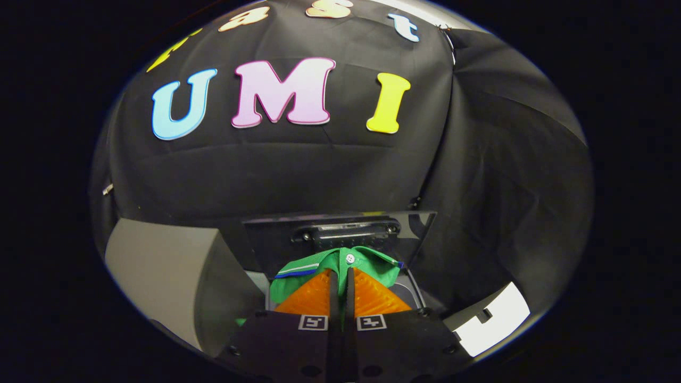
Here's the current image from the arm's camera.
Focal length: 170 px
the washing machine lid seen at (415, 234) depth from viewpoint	0.348 meters.
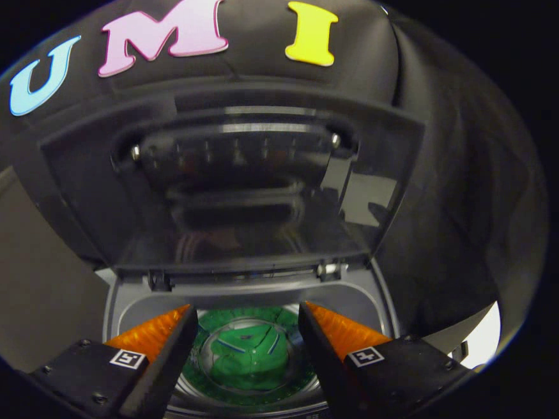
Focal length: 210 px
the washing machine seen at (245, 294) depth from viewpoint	0.245 meters.
